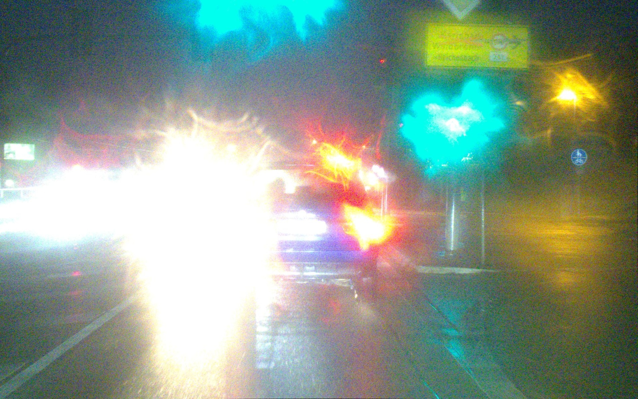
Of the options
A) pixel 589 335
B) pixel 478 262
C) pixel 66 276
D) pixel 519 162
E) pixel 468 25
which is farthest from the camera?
pixel 519 162

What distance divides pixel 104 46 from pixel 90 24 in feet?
2.70

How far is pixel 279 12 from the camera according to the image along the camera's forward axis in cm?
2293

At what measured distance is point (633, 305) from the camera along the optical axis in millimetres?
13567

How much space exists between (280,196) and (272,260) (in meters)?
0.70

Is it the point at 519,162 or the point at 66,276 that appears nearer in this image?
the point at 66,276

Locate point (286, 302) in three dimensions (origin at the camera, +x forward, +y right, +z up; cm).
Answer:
(1245, -33, -116)

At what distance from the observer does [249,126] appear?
40.9 ft

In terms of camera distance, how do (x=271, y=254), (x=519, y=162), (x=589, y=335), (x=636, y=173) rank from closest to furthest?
(x=589, y=335), (x=271, y=254), (x=519, y=162), (x=636, y=173)

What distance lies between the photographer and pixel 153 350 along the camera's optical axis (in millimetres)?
10033

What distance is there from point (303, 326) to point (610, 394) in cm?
479

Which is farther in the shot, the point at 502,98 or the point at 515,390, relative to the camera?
the point at 502,98

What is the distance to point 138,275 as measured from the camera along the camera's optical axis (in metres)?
17.3

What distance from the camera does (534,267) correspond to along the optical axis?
63.0 ft

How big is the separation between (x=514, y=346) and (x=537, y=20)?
13254 millimetres

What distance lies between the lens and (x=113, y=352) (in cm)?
995

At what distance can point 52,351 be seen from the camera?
9.73 m

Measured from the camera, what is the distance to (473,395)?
8214mm

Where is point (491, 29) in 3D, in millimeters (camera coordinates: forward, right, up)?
(22742, 3483, 3289)

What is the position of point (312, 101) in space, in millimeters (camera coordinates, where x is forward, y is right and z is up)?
(12444, -49, 1021)

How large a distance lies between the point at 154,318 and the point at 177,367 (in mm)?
3511

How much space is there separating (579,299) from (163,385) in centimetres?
757

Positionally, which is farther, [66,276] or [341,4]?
[341,4]
